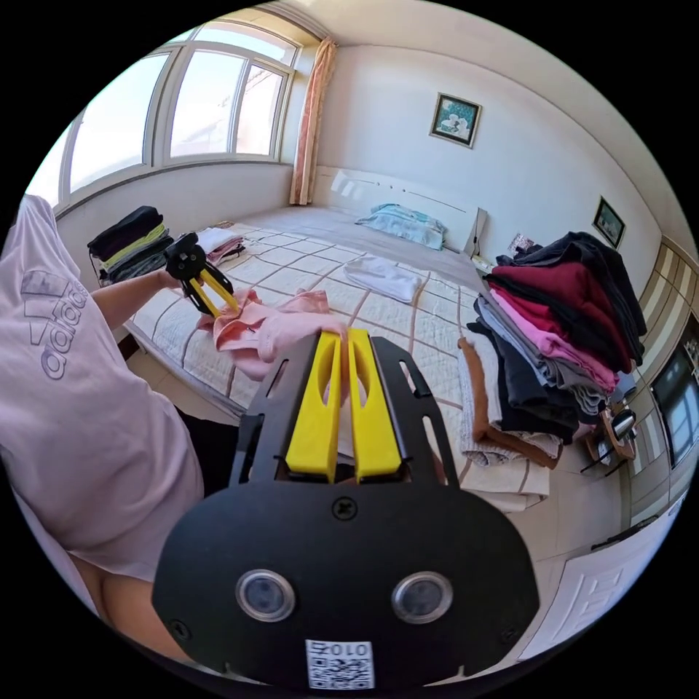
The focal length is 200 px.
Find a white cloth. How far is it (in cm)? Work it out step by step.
Location: (379, 275)
Edge pixels: (347, 263), (417, 289)
Size in the image = sqrt((417 - 347)**2 + (289 - 263)**2) = 75 px
Physical size ~ 33.4 cm
Depth = focal length * physical size / size in the image = 200 * 33.4 / 75 = 89.1 cm
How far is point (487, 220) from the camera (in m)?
1.763
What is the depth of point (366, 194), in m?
2.047
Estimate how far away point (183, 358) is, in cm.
50.7
